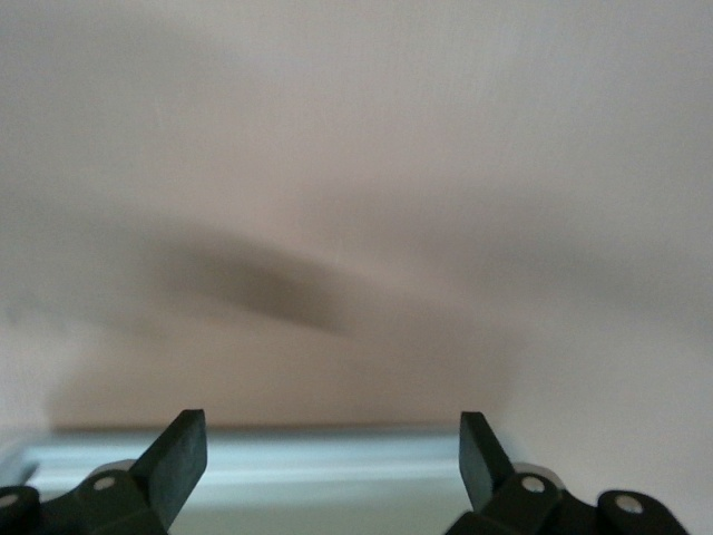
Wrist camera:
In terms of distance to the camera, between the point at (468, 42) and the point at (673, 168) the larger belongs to the point at (673, 168).
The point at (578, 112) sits 8 inches from the camera.
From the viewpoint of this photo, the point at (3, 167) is 7 inches away.
